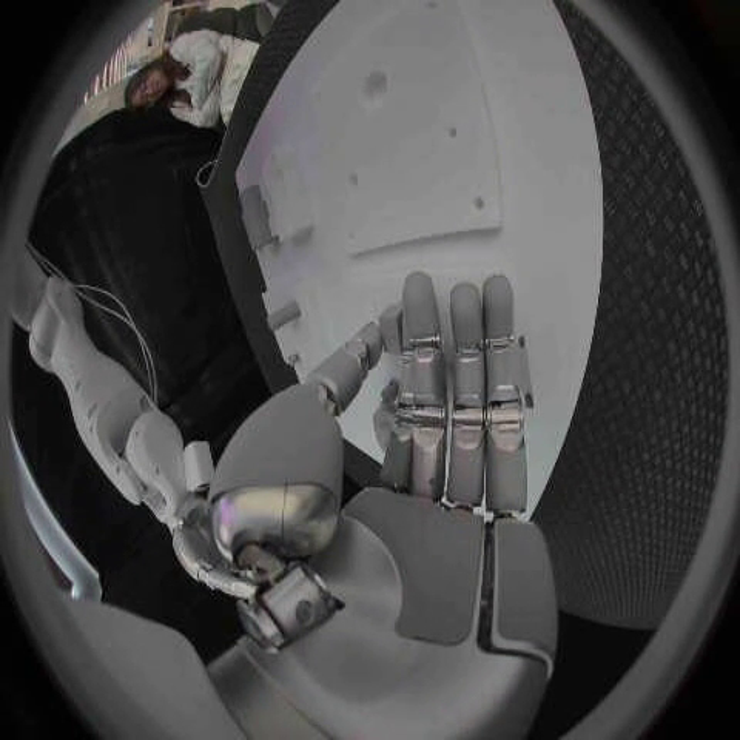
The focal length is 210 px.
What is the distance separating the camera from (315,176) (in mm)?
138

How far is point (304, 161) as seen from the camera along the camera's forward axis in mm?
137

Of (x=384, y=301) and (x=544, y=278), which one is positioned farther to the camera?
(x=384, y=301)

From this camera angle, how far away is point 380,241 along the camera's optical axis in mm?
124

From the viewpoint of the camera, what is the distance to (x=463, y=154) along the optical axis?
74 mm

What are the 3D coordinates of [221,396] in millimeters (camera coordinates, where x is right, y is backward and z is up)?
(-846, -984, -119)

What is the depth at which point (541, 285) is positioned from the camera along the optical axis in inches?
3.19

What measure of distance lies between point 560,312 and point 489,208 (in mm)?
54

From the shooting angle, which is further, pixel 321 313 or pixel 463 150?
pixel 321 313

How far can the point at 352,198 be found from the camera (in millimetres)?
123

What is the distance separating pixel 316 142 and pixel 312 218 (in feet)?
0.17

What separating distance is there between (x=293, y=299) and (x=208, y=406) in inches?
44.21

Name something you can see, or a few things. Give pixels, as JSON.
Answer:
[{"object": "board", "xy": [463, 139]}]

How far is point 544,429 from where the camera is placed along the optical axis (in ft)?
0.36

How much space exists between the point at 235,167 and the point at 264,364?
1.446 feet

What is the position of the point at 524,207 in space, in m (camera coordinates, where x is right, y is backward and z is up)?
(0.070, -0.071, 0.061)

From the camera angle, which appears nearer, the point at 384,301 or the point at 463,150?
the point at 463,150

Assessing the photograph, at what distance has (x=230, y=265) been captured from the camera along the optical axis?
416mm
